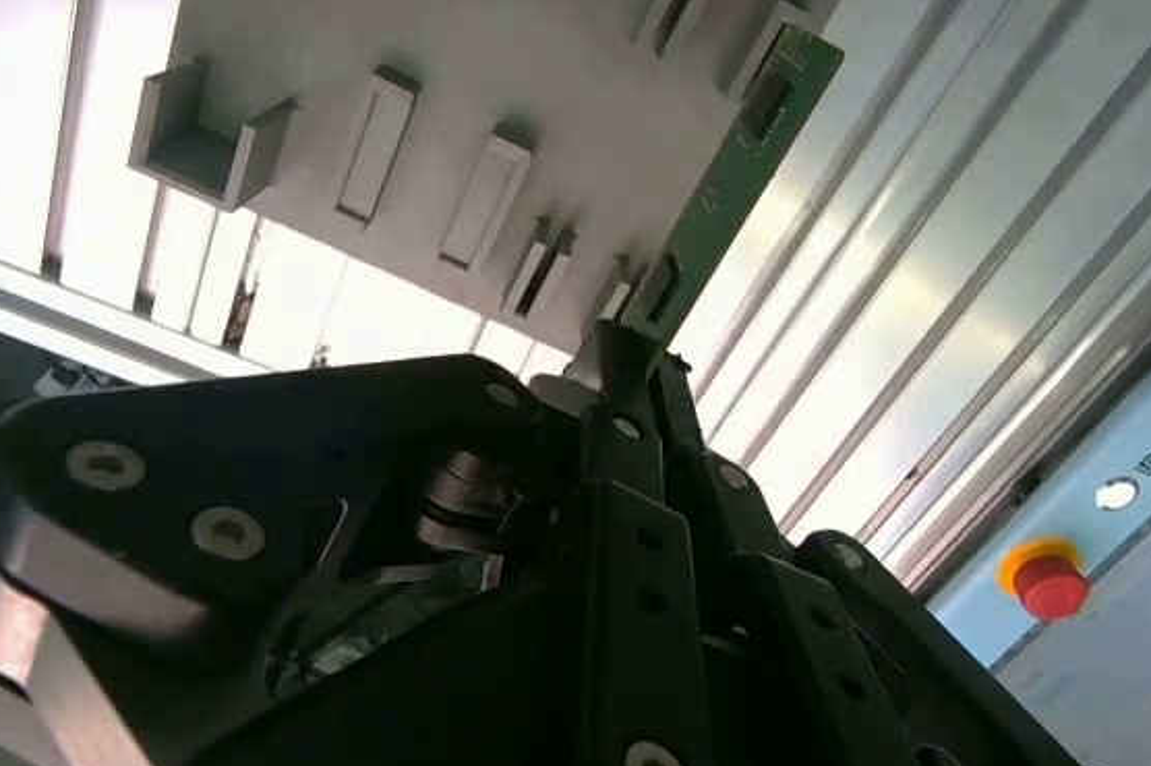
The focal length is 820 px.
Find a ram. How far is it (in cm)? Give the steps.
Location: (729, 174)
Edge pixels: (639, 329), (817, 37)
Span in the image = sqrt((817 - 639)^2 + (329 - 37)^2) = 342 px
Physical span ≈ 6.3 cm
Depth = focal length * physical span / span in the image = 820 * 6.3 / 342 = 15.1 cm
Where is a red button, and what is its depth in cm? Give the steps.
Location: (1052, 584)
Edge pixels: (1037, 557), (1067, 618)
Span in the image = sqrt((1067 - 1037)^2 + (618 - 557)^2) = 68 px
Physical span ≈ 3.1 cm
Depth = focal length * physical span / span in the image = 820 * 3.1 / 68 = 37.4 cm
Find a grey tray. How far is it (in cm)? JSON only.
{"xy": [537, 38], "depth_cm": 29.0}
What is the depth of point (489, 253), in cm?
32.4
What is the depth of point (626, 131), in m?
0.306
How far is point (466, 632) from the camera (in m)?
0.080
